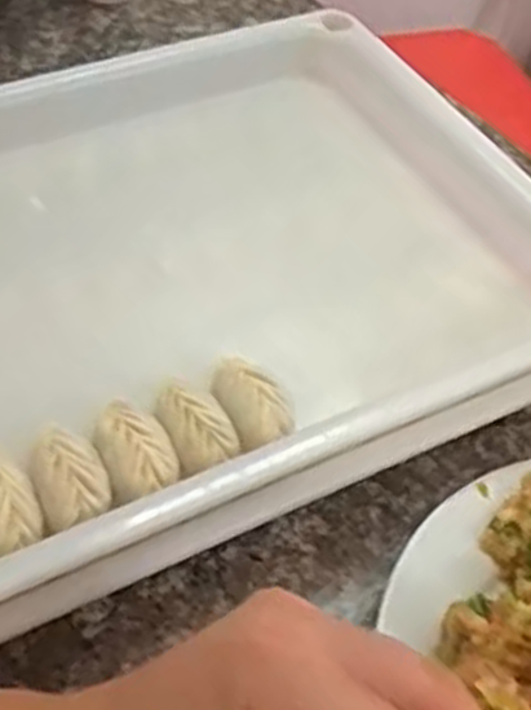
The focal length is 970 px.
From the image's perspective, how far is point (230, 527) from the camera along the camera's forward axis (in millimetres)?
404

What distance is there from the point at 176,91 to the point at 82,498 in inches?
10.75

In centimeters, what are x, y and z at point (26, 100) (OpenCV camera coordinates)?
(-12.7, -13.5, 49.8)

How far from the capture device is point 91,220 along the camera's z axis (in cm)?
47.4

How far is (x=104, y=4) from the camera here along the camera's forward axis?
69.4 centimetres

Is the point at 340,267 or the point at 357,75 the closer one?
the point at 340,267

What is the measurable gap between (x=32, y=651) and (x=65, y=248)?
18.5 centimetres

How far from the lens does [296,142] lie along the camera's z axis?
54.3 cm

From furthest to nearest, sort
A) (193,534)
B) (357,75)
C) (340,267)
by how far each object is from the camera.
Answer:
(357,75)
(340,267)
(193,534)

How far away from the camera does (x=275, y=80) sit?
560mm

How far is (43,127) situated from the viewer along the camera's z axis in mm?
505

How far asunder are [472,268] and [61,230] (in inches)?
8.20

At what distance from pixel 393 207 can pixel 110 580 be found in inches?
10.04

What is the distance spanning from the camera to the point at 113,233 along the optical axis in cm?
46.8

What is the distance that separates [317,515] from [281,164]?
7.51 inches

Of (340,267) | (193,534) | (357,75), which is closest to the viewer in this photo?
(193,534)

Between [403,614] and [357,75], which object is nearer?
[403,614]

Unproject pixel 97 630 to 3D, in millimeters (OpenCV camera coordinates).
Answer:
(-72, 117, 414)

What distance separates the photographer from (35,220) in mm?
472

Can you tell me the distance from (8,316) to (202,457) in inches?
4.74

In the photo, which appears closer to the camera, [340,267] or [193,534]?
[193,534]

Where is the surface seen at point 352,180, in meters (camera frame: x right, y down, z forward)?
(0.045, -0.095, 0.532)

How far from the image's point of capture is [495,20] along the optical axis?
160.2 cm
